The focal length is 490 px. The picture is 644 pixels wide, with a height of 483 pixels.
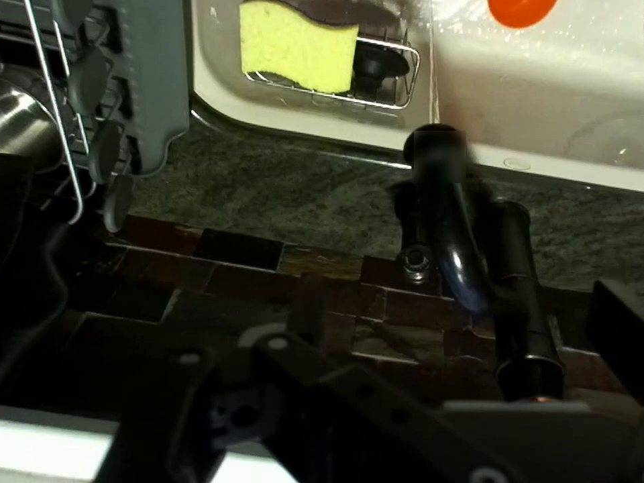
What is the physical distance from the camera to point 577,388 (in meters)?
0.49

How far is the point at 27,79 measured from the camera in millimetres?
407

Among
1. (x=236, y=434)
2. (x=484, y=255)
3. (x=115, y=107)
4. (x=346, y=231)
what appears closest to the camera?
(x=236, y=434)

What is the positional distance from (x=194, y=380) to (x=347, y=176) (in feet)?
1.45

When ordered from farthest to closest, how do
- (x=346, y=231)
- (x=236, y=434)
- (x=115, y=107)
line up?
(x=346, y=231), (x=115, y=107), (x=236, y=434)

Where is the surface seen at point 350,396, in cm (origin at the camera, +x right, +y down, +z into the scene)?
(0.5, 2.8, 8.9)

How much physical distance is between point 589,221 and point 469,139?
161 millimetres

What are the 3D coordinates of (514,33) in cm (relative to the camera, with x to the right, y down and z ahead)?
(24.3, -26.4, 60.7)

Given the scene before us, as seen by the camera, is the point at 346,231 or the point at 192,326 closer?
the point at 192,326

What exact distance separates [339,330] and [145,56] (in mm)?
319

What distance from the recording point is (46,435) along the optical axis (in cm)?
41.5

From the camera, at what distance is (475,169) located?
1.695 feet

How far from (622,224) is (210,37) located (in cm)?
47.9

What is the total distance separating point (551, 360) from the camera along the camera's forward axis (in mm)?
379

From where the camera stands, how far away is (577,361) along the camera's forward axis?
0.52 m

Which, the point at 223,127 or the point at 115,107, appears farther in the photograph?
the point at 223,127

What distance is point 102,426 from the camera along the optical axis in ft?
1.39

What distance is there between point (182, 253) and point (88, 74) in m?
0.26

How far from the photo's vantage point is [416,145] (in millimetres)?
257

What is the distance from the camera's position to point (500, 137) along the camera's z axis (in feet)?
1.77

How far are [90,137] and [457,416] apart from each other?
0.40 m

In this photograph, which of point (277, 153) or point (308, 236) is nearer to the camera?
point (277, 153)

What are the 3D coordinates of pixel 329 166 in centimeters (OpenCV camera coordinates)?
(0.8, -8.0, 52.5)
